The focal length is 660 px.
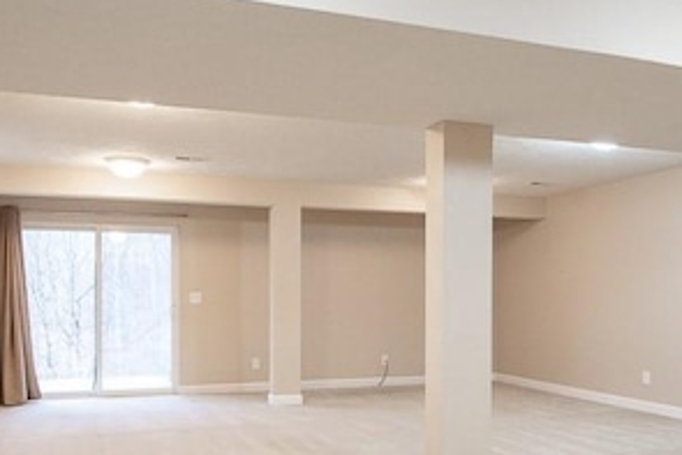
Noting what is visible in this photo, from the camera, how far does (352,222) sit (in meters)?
8.50

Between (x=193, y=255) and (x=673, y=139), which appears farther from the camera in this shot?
(x=193, y=255)

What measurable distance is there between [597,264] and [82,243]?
578cm

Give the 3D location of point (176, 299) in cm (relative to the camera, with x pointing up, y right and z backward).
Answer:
(-88, -193, -770)

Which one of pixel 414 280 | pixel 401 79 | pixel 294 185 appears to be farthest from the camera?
pixel 414 280

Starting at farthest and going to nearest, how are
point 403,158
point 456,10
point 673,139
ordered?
point 403,158
point 673,139
point 456,10

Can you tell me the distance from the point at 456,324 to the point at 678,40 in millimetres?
1628

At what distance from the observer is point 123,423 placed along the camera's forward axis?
5675 mm

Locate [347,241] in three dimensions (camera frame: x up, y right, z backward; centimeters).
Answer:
(-22, 9, -846)

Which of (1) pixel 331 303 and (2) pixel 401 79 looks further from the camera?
(1) pixel 331 303

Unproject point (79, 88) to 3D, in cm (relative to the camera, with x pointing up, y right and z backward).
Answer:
(60, -116, -302)

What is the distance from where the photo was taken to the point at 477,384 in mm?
3471

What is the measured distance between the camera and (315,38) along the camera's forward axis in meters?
2.45

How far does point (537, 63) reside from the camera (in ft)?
8.92

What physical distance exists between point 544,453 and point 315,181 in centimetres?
373

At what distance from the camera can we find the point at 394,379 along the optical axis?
27.8 feet

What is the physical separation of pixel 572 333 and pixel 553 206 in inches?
61.5

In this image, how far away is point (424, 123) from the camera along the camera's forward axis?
11.9ft

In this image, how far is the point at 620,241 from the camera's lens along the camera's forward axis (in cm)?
698

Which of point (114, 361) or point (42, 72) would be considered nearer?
point (42, 72)

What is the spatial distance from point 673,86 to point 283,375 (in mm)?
5005

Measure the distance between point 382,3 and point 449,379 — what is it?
1.95 m

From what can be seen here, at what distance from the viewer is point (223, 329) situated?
786 cm
